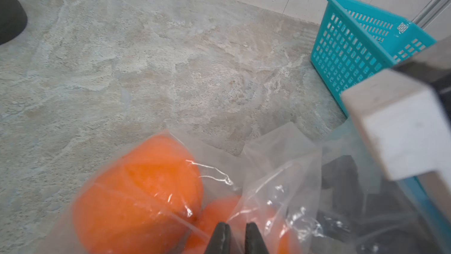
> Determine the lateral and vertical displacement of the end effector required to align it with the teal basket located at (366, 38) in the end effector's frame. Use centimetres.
16.8 centimetres to the right and 5.4 centimetres up.
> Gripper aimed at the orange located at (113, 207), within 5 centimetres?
No.
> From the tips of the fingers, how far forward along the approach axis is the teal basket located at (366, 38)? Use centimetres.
About 21.1 centimetres.
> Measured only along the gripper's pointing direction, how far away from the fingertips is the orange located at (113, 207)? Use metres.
About 0.026 metres.
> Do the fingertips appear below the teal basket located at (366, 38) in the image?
Yes.
